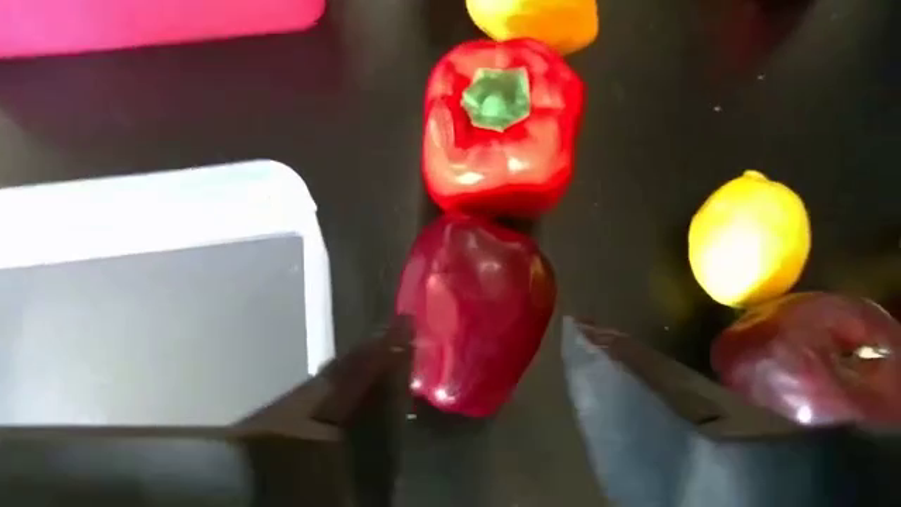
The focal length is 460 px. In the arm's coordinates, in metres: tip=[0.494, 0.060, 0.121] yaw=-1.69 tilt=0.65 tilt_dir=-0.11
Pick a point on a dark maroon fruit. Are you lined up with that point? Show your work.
Dark maroon fruit: pixel (475, 313)
Spot straight below the gripper: (484, 357)
Error right in the image ≈ -0.003 m
Error up in the image ≈ 0.016 m
Image right, in the arm's axes = (cos(yaw), sin(yaw)) = (cos(-1.69), sin(-1.69)) = (-0.119, -0.993)
Image up, in the arm's axes = (-sin(yaw), cos(yaw)) = (0.993, -0.119)
Move = error right × image right + error up × image up = -0.003 × (-0.119, -0.993) + 0.016 × (0.993, -0.119) = (0.016, 0.001) m
Target = tip + move = (0.494, 0.060) + (0.016, 0.001) = (0.510, 0.061) m
Length of the move = √(0.016² + 0.001²) = 0.016 m
Lined up (within 0.02 m)? 0.016 < 0.02, so yes
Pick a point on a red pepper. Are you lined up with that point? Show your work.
Red pepper: pixel (503, 124)
Spot straight below the gripper: (484, 357)
Error right in the image ≈ 0.010 m
Error up in the image ≈ 0.095 m
Image right, in the arm's axes = (cos(yaw), sin(yaw)) = (cos(-1.69), sin(-1.69)) = (-0.119, -0.993)
Image up, in the arm's axes = (-sin(yaw), cos(yaw)) = (0.993, -0.119)
Move = error right × image right + error up × image up = 0.010 × (-0.119, -0.993) + 0.095 × (0.993, -0.119) = (0.093, -0.021) m
Target = tip + move = (0.494, 0.060) + (0.093, -0.021) = (0.587, 0.039) m
Length of the move = √(0.093² + (-0.021)²) = 0.095 m
Lined up (within 0.02 m)? 0.095 ≥ 0.02, so no
